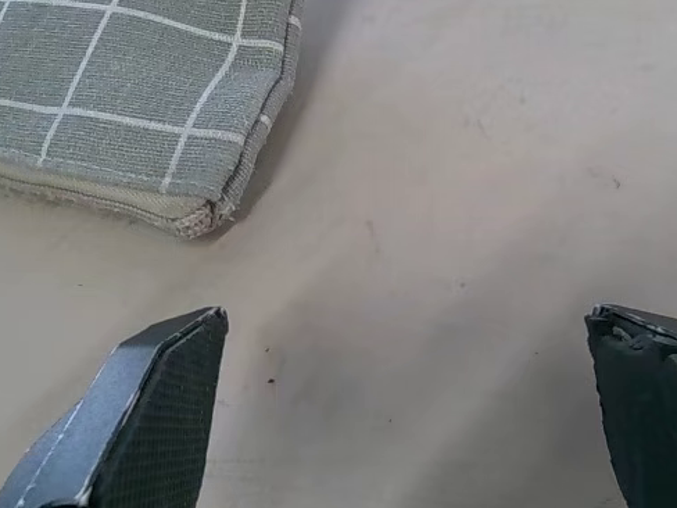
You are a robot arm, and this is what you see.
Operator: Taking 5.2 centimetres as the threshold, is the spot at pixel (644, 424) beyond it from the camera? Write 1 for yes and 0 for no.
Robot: 1
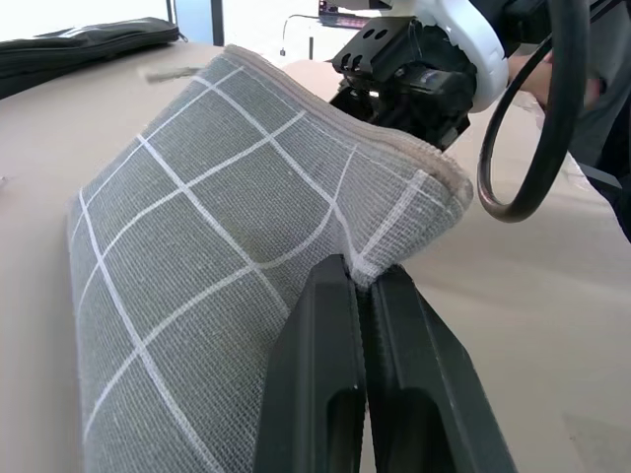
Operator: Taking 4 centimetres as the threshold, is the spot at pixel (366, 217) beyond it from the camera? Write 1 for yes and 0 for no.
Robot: 1
